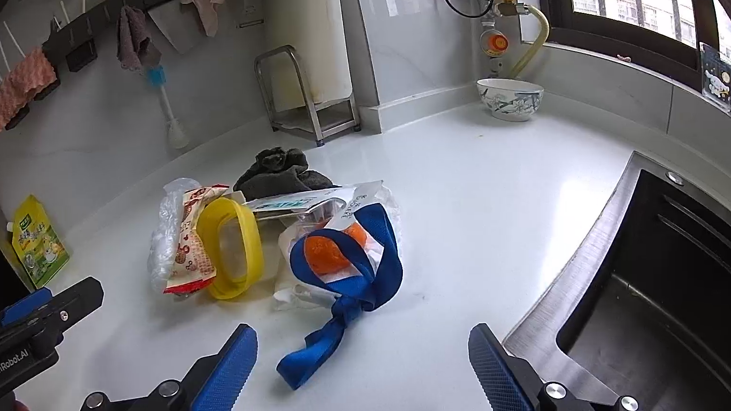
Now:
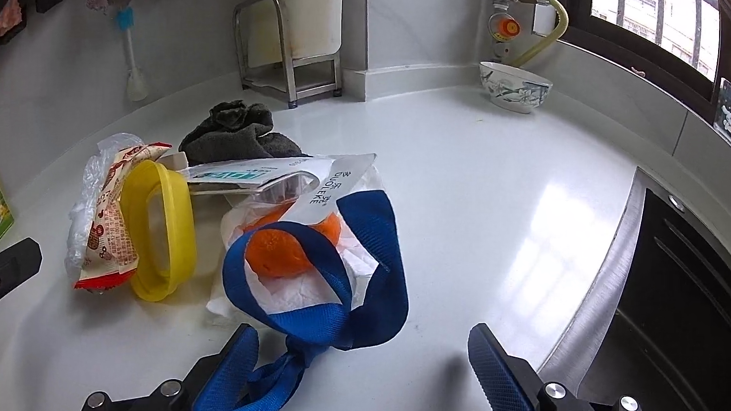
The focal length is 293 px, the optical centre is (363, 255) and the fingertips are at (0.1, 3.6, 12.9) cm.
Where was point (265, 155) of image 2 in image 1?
[305, 188]
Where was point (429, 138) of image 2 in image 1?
[436, 159]
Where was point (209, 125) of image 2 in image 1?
[257, 168]
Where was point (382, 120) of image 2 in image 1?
[397, 148]
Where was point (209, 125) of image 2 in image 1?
[257, 169]
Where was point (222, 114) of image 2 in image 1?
[266, 159]
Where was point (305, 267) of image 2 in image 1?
[342, 264]
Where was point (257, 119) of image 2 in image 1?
[295, 161]
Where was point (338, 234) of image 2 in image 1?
[364, 239]
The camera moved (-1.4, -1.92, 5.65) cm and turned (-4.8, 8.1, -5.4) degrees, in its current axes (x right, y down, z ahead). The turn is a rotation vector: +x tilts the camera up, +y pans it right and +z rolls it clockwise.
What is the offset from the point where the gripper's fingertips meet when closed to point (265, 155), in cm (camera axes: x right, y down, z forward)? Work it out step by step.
Match in image 1: (305, 188)
Lens distortion: small
Corrected for the turn = (305, 188) rotated by (4.8, -8.1, 5.4) degrees = (267, 151)
Disparity in y = 151 - 155 = -4 px, too small to triangulate
Depth: about 15.9 cm
Right of the camera: about -5.8 cm
Down from the camera: about -6.0 cm
From the fingertips = (right, down, depth) - fingertips = (-5.8, -6.0, 15.9) - (0.1, 3.6, 12.9) = (-5.9, -9.6, 3.0) cm
If I closed now, would that point be between the fingertips? no
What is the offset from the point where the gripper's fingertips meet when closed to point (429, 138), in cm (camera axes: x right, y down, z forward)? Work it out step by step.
Match in image 1: (436, 159)
Lens distortion: small
Corrected for the turn = (436, 159) rotated by (4.8, -8.1, 5.4) degrees = (405, 140)
Disparity in x = 405 - 429 = -24 px
Pixels from centre = 405 - 363 = 42 px
Depth = (focal length * move right - pixels from centre * move ahead) / disparity = (293 * (-1.4) - 42 * 5.65) / (-24) = (-410.2 - 237.3) / (-24) = -647.5 / (-24) = 27.0 cm
Right of the camera: about 6.6 cm
Down from the camera: about -11.7 cm
From the fingertips = (right, down, depth) - fingertips = (6.6, -11.7, 27.0) - (0.1, 3.6, 12.9) = (6.5, -15.3, 14.1) cm
If I closed now, would that point be between the fingertips? no
